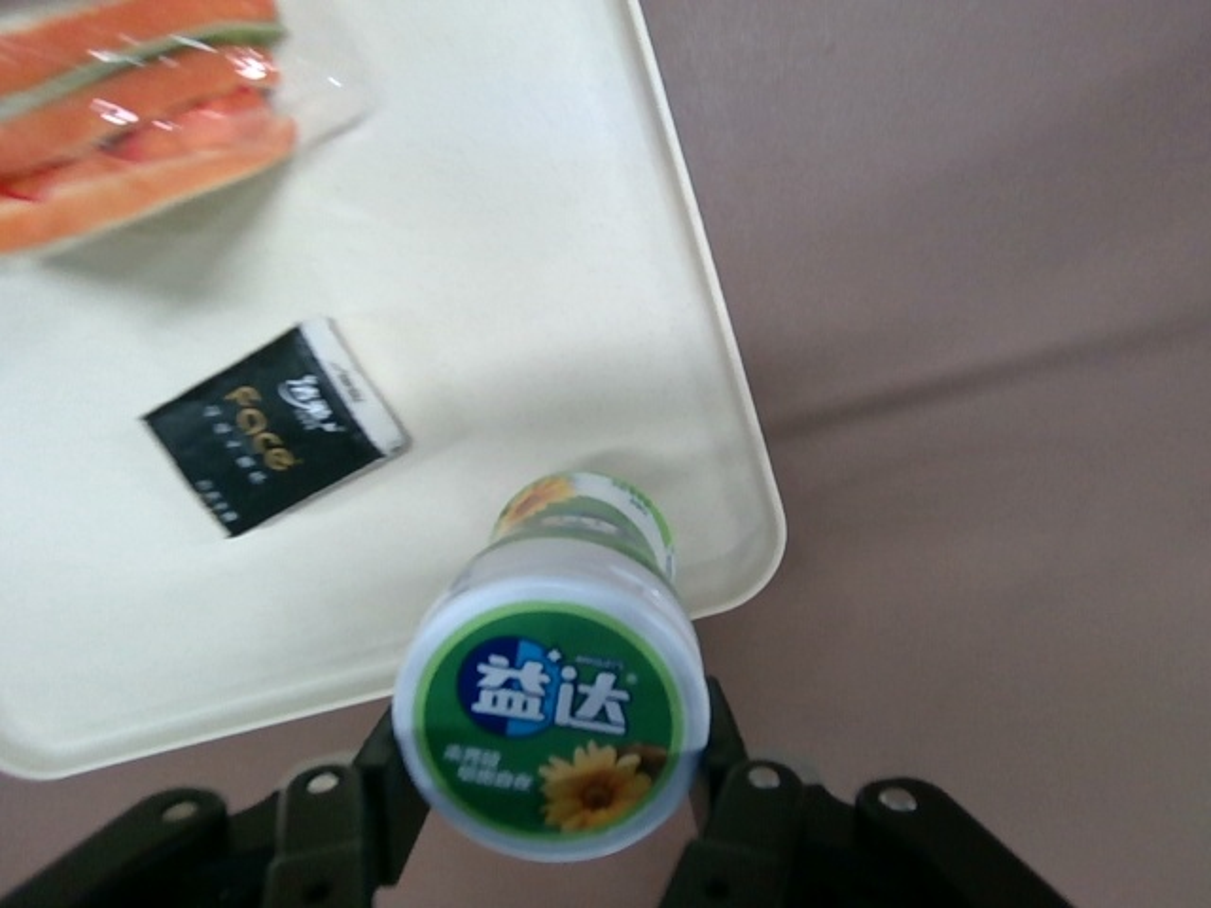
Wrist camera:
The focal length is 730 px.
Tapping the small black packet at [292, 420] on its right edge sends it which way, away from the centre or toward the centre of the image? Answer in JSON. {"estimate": "away from the centre"}
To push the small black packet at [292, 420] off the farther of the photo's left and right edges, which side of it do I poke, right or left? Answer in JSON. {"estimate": "left"}
